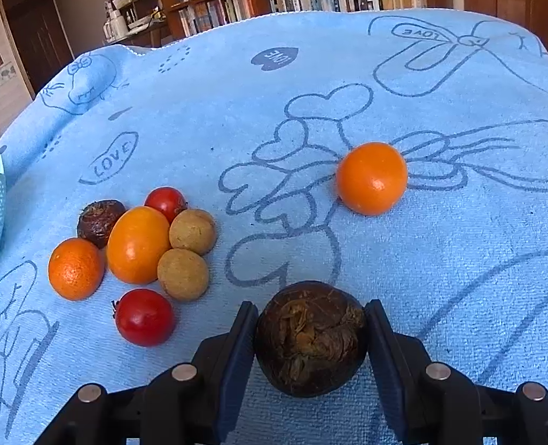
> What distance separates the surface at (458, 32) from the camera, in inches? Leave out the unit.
13.1
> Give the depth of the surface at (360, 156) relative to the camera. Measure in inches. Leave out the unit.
6.5
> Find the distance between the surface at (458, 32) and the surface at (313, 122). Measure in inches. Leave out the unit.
11.3
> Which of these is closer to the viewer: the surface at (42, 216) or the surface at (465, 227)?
surface at (465, 227)
